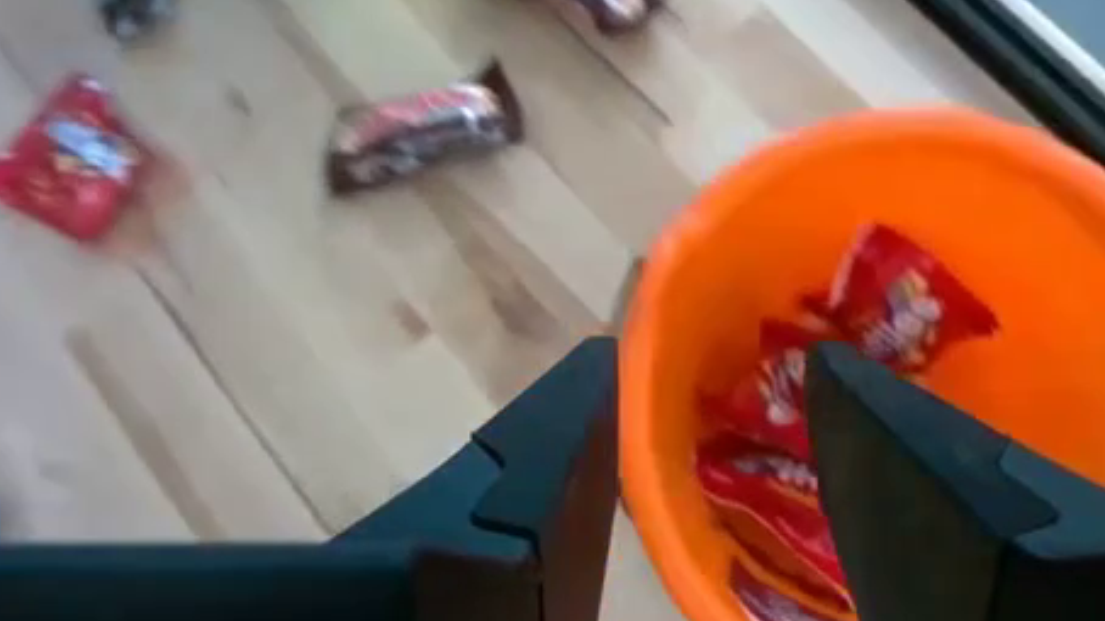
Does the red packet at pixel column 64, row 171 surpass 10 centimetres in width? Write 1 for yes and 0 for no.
0

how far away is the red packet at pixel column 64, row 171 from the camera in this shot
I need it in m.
0.362 metres

